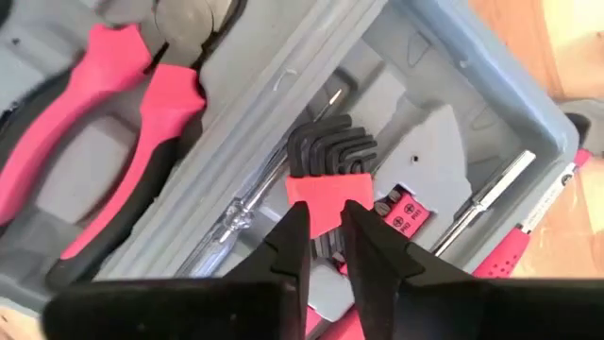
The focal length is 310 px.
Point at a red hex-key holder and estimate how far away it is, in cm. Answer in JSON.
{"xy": [321, 198], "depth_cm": 12.5}
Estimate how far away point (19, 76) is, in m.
0.10
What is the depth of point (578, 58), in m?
0.15
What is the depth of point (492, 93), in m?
0.14
